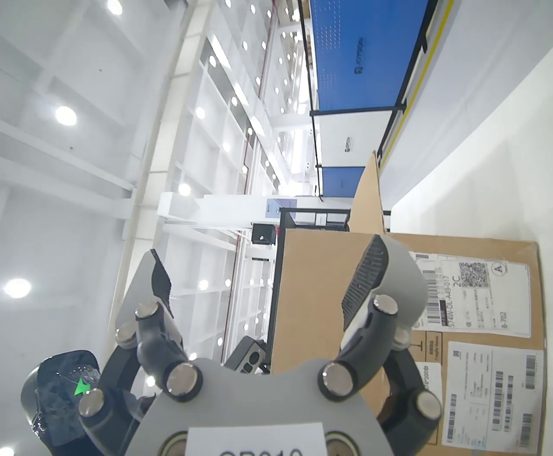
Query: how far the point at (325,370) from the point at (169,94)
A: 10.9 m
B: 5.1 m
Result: B: 5.1 m
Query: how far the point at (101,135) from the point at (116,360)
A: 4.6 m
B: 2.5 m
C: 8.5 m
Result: A: 4.6 m
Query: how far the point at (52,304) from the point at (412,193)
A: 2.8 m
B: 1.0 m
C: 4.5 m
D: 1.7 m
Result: C: 4.5 m
